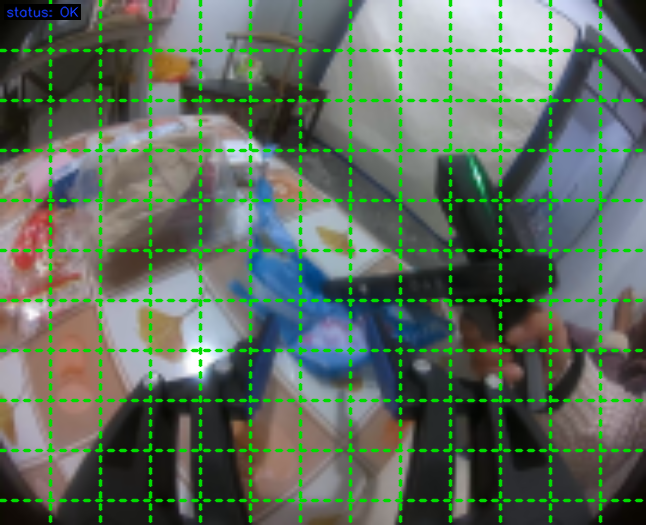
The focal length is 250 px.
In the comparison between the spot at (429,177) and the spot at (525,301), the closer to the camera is the spot at (525,301).
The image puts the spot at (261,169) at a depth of 28.8 cm.
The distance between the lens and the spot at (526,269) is 10.9 cm.
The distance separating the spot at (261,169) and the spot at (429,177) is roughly 127.3 cm.
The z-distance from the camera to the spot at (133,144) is 13.8 cm.
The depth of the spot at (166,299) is 16.3 cm.
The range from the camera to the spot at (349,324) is 18.2 cm.
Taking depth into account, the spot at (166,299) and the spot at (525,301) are 25.4 cm apart.
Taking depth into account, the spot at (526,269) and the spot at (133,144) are 28.7 cm apart.
